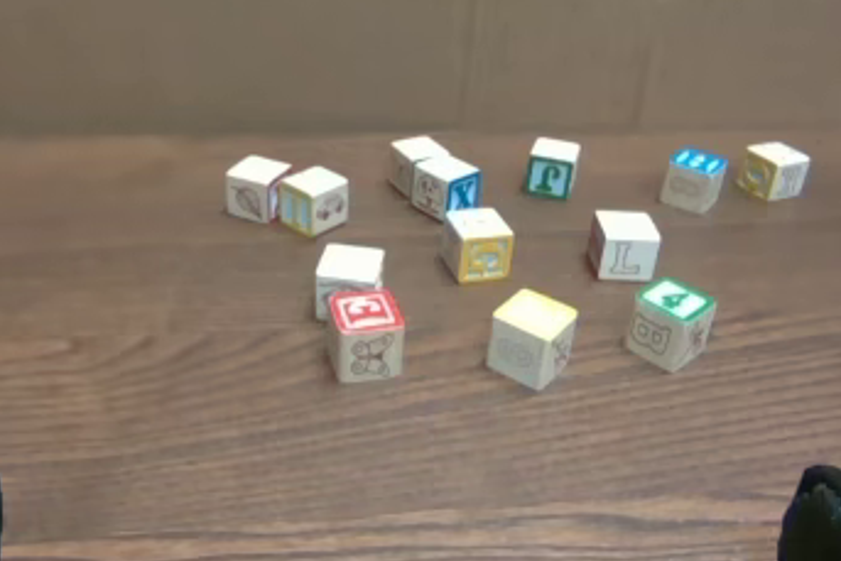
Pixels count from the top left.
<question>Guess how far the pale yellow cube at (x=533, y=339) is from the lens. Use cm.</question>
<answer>About 35.9 centimetres.</answer>
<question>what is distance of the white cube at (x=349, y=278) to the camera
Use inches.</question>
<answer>It's about 15.5 inches away.</answer>
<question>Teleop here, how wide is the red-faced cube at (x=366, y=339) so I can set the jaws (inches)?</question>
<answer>The red-faced cube at (x=366, y=339): about 1.3 inches.</answer>
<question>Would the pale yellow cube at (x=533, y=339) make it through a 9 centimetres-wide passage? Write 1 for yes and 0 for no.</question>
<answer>1</answer>
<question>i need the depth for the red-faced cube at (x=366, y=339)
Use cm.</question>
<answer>Roughly 35.8 centimetres from the viewpoint.</answer>
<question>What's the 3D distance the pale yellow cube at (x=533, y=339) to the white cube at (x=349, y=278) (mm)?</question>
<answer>~94 millimetres</answer>
